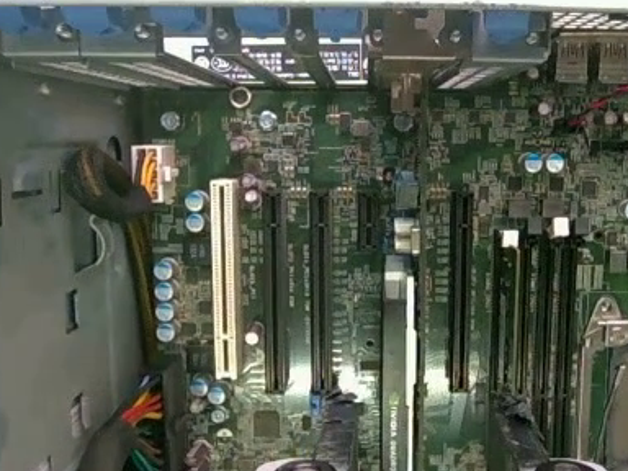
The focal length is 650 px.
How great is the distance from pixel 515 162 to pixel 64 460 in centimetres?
20.9

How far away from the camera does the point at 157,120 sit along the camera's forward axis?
0.28 meters

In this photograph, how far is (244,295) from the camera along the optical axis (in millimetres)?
291

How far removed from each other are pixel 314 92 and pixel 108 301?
0.393ft

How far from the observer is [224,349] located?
0.933ft

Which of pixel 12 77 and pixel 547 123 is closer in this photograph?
pixel 12 77

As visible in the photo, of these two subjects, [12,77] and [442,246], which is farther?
[442,246]

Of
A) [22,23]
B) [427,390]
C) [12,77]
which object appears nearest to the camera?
[22,23]

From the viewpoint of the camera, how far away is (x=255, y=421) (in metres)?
0.30

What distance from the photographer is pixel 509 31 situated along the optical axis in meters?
0.15

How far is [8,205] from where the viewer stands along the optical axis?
0.20 m

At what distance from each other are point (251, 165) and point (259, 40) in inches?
4.51

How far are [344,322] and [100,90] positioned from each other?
0.454 feet

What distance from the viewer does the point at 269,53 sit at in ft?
0.59

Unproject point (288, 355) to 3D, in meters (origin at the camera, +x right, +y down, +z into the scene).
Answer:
(-0.011, 0.054, 0.294)

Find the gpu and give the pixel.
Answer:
(399,393)

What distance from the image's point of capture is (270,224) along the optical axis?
279mm

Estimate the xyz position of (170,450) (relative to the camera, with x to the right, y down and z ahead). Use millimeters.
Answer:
(-59, 90, 281)
